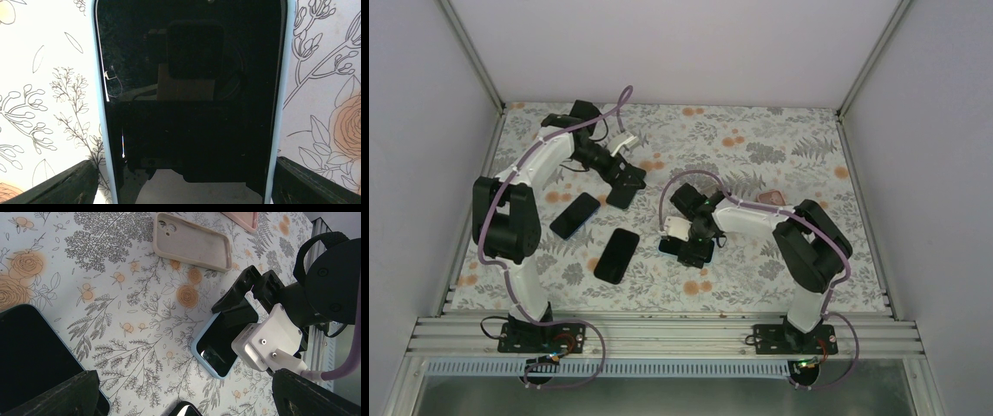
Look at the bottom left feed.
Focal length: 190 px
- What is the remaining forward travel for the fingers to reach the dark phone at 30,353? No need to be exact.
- Something like 0.07 m.
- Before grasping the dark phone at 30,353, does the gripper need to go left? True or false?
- true
